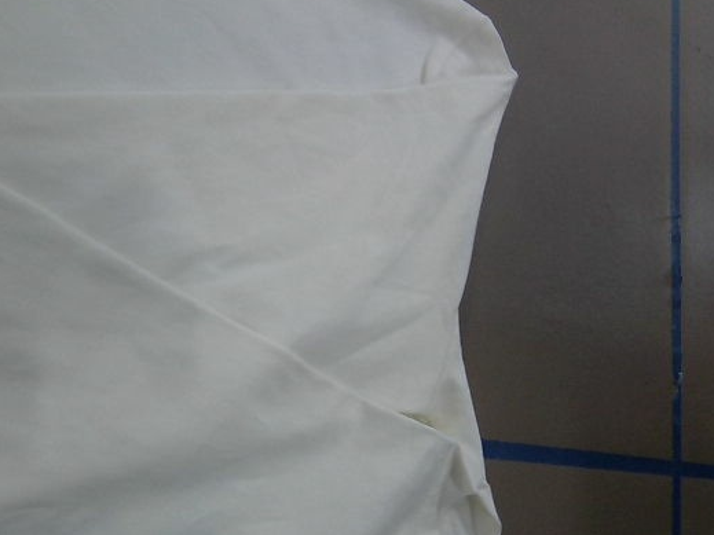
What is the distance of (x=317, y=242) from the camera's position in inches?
11.95

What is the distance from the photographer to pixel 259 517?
266mm

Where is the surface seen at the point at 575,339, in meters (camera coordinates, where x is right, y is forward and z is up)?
(0.136, 0.398, -0.045)

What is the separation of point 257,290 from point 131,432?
79 mm

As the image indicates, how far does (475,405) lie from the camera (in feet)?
1.133

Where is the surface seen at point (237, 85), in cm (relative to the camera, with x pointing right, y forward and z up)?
(-5.4, 29.2, 8.2)

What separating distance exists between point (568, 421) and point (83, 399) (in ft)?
0.911

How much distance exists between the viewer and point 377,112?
33.6 cm

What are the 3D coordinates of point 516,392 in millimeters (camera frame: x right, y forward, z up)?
(91, 364, -71)

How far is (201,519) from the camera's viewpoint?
0.252 metres

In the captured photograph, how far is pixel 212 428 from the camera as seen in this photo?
259 millimetres

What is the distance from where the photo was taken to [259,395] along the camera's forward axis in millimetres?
272

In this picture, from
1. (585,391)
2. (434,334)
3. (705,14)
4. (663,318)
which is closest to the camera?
(434,334)

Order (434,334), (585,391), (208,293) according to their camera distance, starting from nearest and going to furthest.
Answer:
1. (208,293)
2. (434,334)
3. (585,391)

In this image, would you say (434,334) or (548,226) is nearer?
(434,334)

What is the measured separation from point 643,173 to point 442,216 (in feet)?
0.654

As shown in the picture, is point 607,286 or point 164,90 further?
point 607,286

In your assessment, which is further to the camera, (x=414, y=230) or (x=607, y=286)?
(x=607, y=286)

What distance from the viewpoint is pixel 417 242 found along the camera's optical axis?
13.32 inches

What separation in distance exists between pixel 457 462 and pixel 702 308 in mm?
271

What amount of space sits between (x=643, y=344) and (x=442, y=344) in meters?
0.180

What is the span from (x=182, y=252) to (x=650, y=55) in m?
0.401

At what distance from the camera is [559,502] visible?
1.215ft
